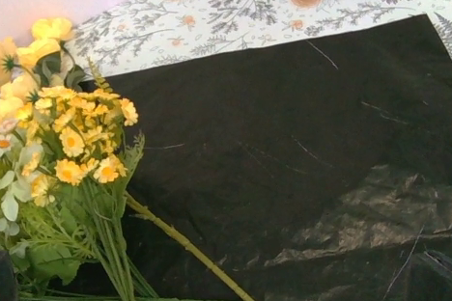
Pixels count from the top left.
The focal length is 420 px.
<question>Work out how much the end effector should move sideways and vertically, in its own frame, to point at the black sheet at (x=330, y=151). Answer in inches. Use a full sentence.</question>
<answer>Aligning the claw with the black sheet at (x=330, y=151) in the gripper frame takes 4.6 inches to the right and 4.9 inches down.</answer>
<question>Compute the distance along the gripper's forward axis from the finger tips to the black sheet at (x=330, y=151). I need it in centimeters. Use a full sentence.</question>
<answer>Ignoring sideways offset, the black sheet at (x=330, y=151) is ahead of the fingertips along the approach axis by 28.5 centimeters.</answer>
